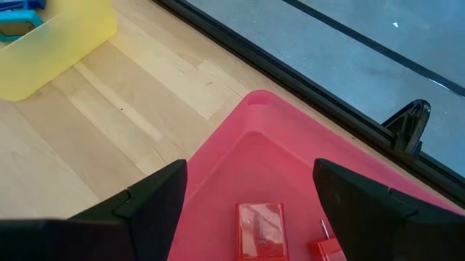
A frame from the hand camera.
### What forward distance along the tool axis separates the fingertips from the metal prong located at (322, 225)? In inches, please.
3.7 in

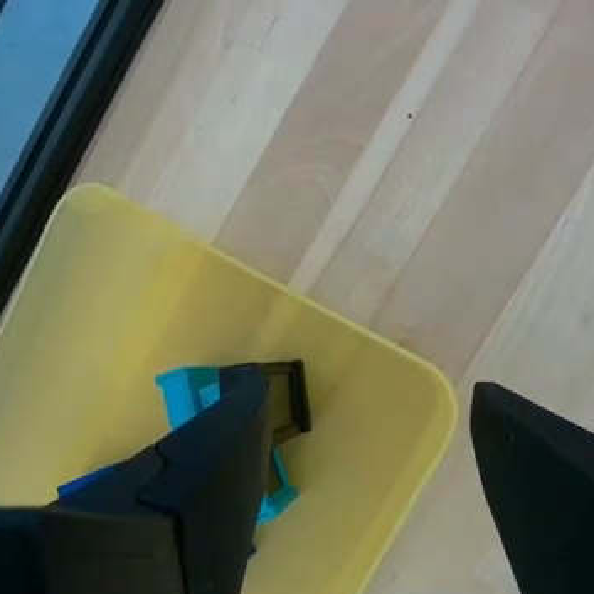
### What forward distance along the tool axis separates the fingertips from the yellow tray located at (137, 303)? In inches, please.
7.1 in

